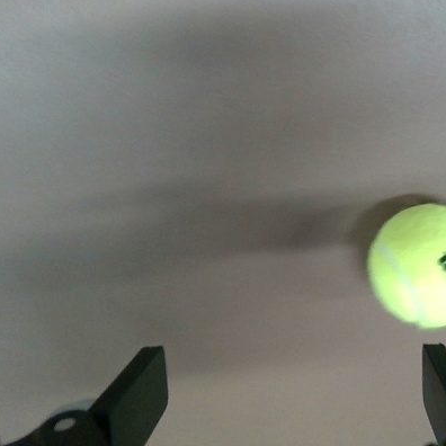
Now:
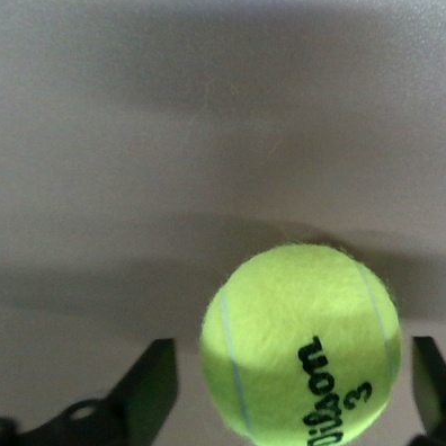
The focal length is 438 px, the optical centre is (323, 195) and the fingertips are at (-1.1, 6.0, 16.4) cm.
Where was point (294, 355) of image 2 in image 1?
[435, 263]
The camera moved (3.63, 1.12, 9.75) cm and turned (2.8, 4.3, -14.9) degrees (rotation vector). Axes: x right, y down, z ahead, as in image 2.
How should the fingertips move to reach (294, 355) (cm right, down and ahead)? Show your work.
In image 1: (435, 263)
Lens distortion: small
Without the rotation = (435, 263) rotated by (-2.8, -4.3, 14.9) degrees = (378, 306)
Parallax in x = 378 - 294 = 84 px
Pixels from centre = 378 - 323 = 55 px
Depth = (focal length * move right - pixels from centre * move ahead) / parallax = (438 * 3.63 - 55 * 9.75) / 84 = (1589.94 - 536.25) / 84 = 1053.69 / 84 = 12.5 cm
Right of the camera = (x - centre x) * depth / focal length = (294 - 323) * 12.5 / 438 = -0.8 cm
Down from the camera = (y - centre y) * depth / focal length = (355 - 195) * 12.5 / 438 = 4.6 cm
Offset = (right, down, depth) - fingertips = (-0.8, 4.6, 12.5) - (-1.1, 6.0, 16.4) = (0.3, -1.4, -3.9) cm
Between the fingers? no
